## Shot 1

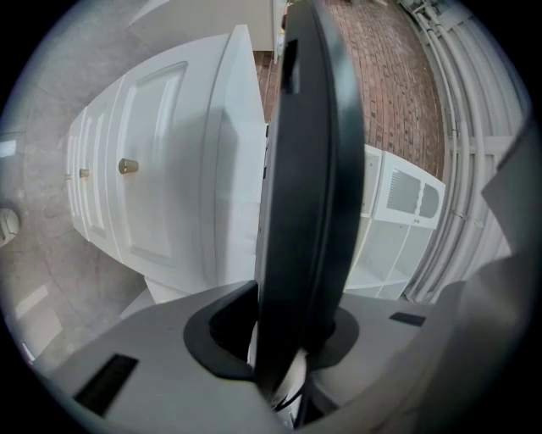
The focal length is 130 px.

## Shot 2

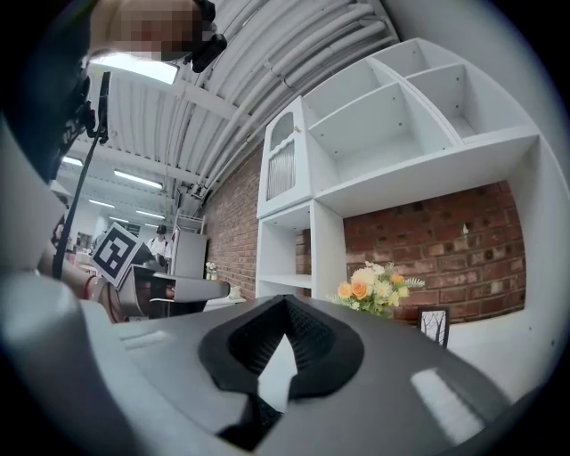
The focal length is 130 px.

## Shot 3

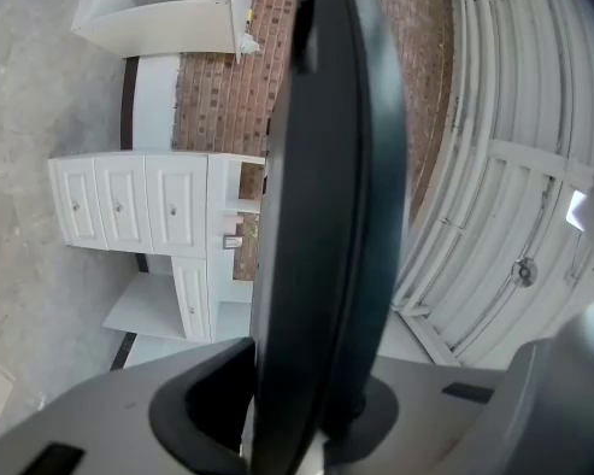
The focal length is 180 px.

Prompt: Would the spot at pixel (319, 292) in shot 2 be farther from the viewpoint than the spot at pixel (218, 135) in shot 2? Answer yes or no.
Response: no

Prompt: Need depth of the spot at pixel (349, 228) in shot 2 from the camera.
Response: It's 58.9 cm away.

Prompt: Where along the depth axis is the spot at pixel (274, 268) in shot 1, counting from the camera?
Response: The depth is 5.4 cm.

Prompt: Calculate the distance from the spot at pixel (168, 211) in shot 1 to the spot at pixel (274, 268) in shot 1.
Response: roughly 15.2 cm

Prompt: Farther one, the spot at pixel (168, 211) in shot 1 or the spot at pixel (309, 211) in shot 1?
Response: the spot at pixel (168, 211) in shot 1

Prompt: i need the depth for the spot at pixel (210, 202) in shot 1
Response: 13.1 cm from the camera.

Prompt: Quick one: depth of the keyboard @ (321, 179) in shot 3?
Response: 5.3 cm or so.

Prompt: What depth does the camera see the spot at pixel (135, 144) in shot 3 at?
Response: Around 80.2 cm.

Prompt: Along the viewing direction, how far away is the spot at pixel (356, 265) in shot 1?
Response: Around 73.2 cm.

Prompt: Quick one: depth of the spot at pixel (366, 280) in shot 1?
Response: Approximately 59.7 cm.

